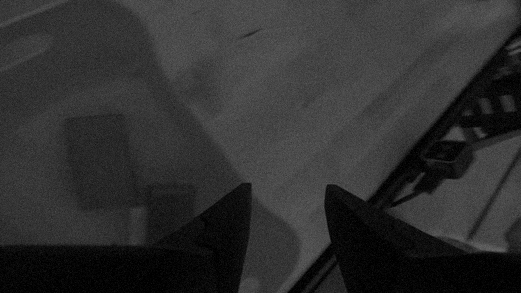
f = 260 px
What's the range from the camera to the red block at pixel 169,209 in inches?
Roughly 7.3 inches.
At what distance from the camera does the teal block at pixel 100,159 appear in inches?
Roughly 6.9 inches.
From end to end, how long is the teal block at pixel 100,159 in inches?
Roughly 2.4 inches.
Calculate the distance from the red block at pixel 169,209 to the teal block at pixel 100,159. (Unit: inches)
Roughly 2.3 inches.
